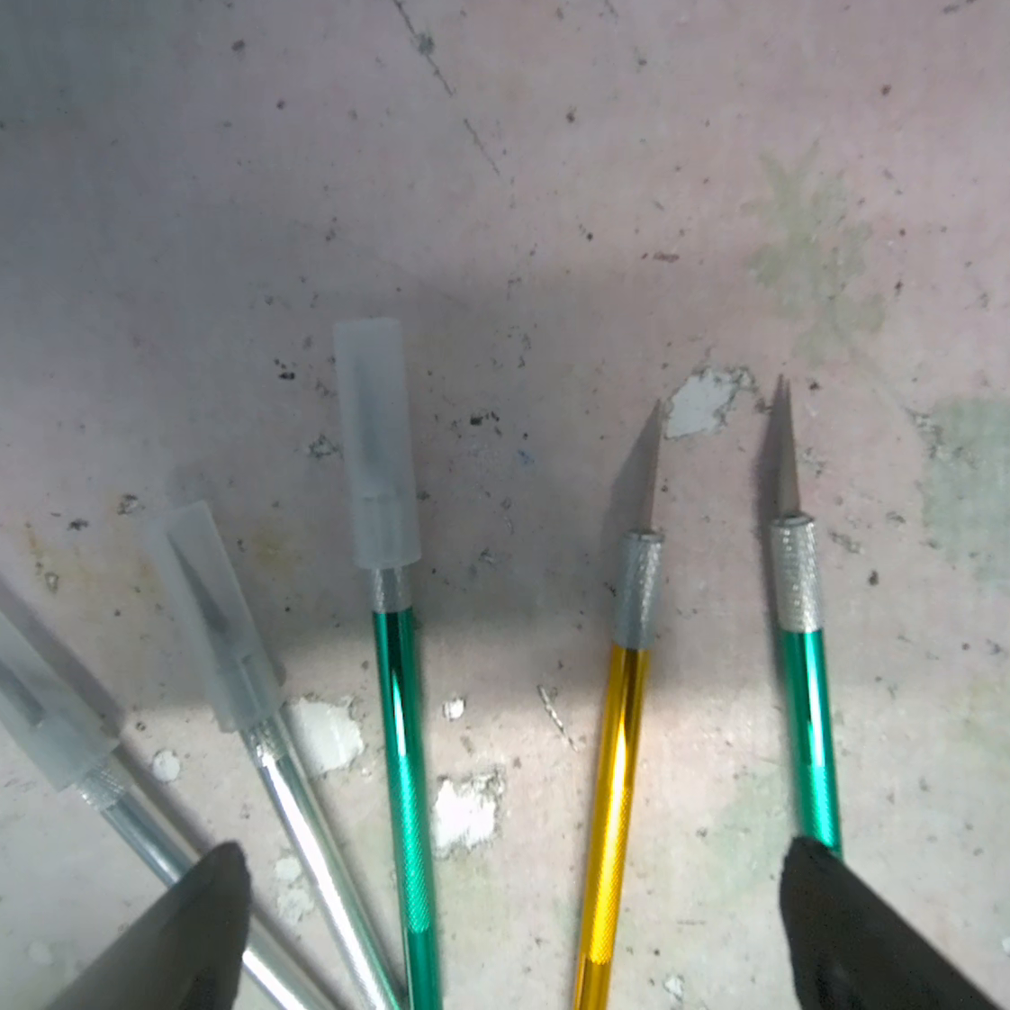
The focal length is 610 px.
Need to know how long the protective cap at (186, 550) is before moving on.
A) 0.040 metres B) 0.023 metres C) 0.068 metres D) 0.117 metres
=> A
How wide is the protective cap at (186, 550) where the fingers would close on it? Give it in m.
=> 0.013 metres
What is the distance between the camera and the protective cap at (186, 550)?
A) 0.078 metres B) 0.110 metres
=> B
